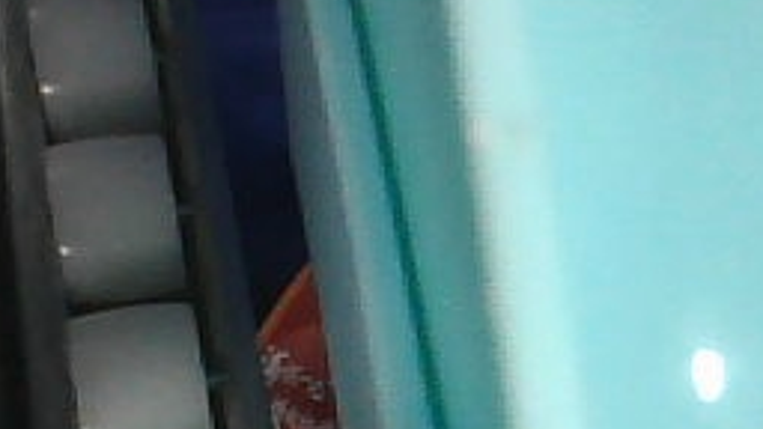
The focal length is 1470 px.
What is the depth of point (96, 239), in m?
0.272
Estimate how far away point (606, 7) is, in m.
0.196
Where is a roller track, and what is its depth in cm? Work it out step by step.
Position in the image: (123, 341)
Endpoints: (12, 298), (236, 261)
Size in the image = sqrt((236 - 12)**2 + (298 - 261)**2) = 227 px
Real size ~ 4.0 cm
Distance = focal length * real size / size in the image = 1470 * 4.0 / 227 = 25.9 cm
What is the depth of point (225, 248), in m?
0.273
